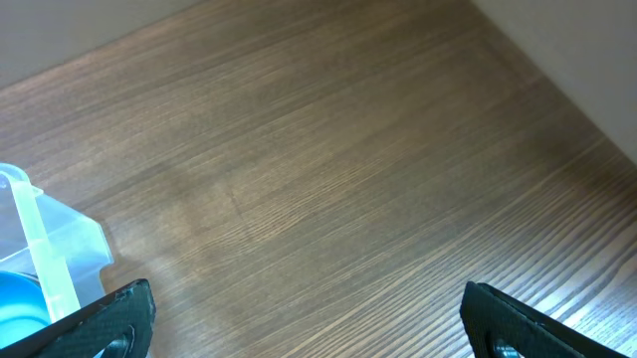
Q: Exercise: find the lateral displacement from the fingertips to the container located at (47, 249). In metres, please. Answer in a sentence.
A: Lining my fingers up with the container located at (47, 249) takes a sideways move of 0.217 m left.
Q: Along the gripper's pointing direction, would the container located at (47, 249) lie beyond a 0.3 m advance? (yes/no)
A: No
